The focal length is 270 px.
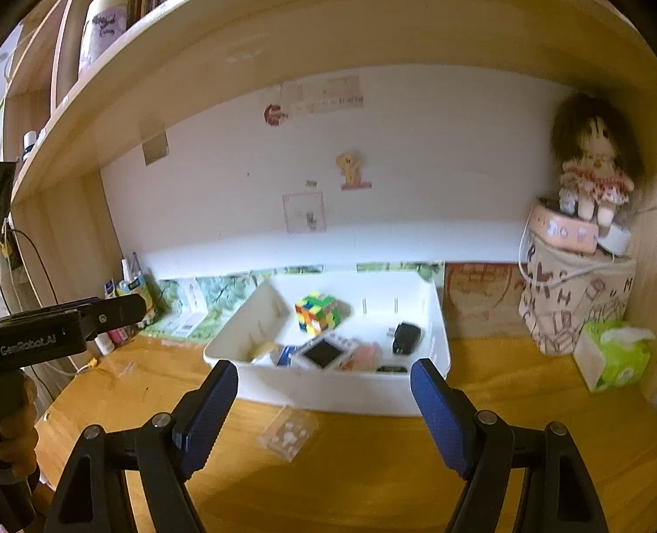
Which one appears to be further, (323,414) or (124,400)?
(124,400)

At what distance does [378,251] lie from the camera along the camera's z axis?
0.46 meters

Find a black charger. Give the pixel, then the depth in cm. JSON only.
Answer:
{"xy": [406, 338], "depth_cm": 39.1}

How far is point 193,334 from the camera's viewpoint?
20.85 inches

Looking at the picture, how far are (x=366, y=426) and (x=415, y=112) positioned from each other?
1.458ft

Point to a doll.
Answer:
(594, 173)

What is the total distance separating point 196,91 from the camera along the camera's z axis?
1.290 ft

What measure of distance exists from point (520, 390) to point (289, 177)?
485 millimetres

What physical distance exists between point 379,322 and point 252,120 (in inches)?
16.69

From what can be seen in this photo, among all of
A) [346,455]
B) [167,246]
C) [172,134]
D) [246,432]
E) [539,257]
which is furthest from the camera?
[167,246]

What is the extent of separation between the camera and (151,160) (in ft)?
1.55

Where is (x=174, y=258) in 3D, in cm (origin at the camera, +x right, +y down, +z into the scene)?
(-35.9, -2.4, 56.5)

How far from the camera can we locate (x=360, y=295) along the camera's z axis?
0.49m

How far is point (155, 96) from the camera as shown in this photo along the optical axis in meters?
0.39

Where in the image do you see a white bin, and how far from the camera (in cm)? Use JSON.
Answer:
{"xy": [321, 397], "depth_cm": 29.7}

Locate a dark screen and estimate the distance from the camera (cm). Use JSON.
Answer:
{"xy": [324, 354], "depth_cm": 34.4}

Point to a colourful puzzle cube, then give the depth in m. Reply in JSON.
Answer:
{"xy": [317, 312], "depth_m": 0.439}

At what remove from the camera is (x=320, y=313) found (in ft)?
1.45

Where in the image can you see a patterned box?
[572, 300]

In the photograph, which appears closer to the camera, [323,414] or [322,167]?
[323,414]

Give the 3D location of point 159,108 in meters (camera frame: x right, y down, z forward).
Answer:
(-0.343, -0.337, 0.409)

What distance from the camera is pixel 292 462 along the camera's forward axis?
0.25 m

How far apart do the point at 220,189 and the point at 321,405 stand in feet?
1.35
